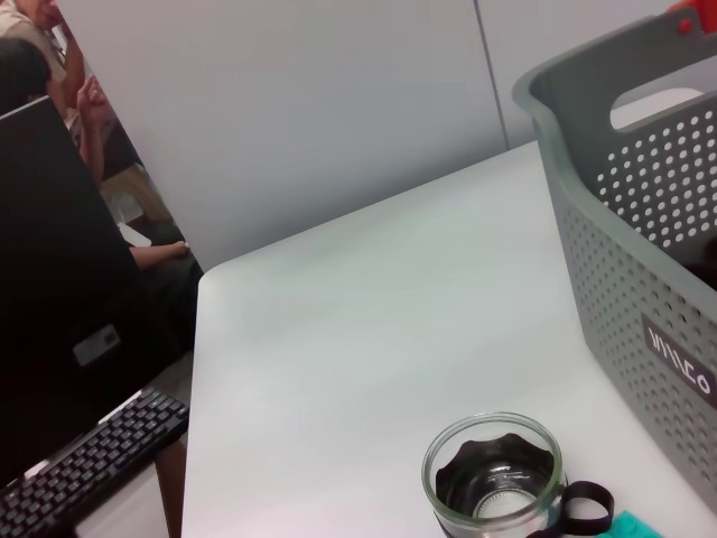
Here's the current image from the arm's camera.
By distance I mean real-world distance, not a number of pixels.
measured distance pixel (425,374) to pixel (453,26):
414 mm
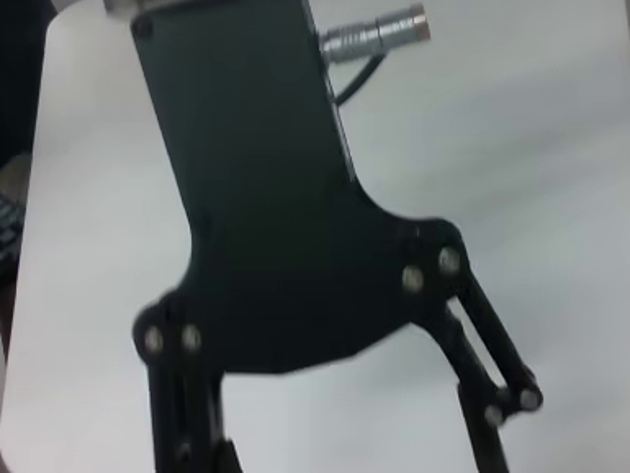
measured distance pixel (534,210) to pixel (272,472):
158 mm
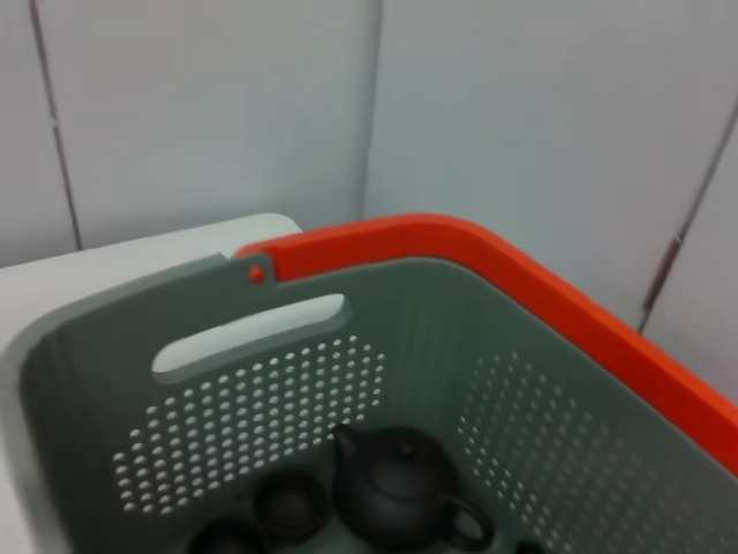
measured distance pixel (479,526) to pixel (183,268):
254 mm
